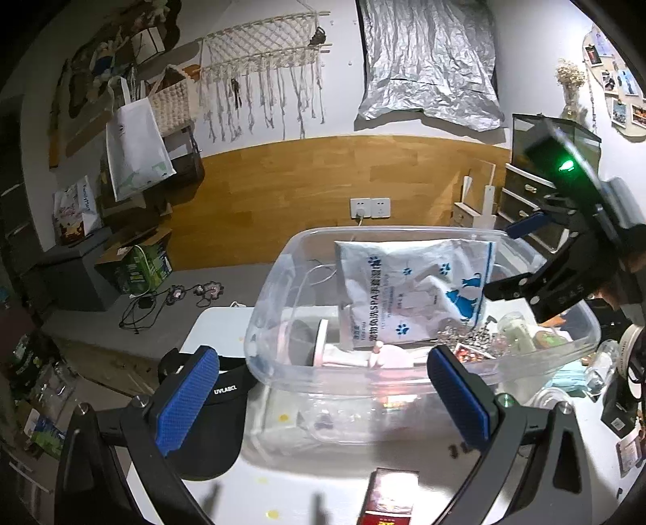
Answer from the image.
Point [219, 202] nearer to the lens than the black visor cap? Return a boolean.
False
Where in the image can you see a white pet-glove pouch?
[408, 291]
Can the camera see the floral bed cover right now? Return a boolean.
False
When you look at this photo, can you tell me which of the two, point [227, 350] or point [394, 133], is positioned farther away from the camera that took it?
Point [394, 133].
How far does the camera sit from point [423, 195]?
94.8 cm.
